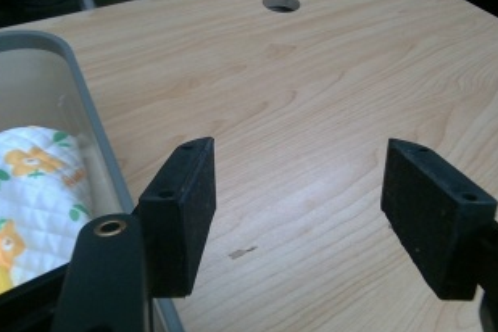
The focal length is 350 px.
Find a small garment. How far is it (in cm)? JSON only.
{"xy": [8, 189], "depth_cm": 20.0}
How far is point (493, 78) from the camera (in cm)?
38.3
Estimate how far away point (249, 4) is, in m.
0.44
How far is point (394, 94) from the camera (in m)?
0.35
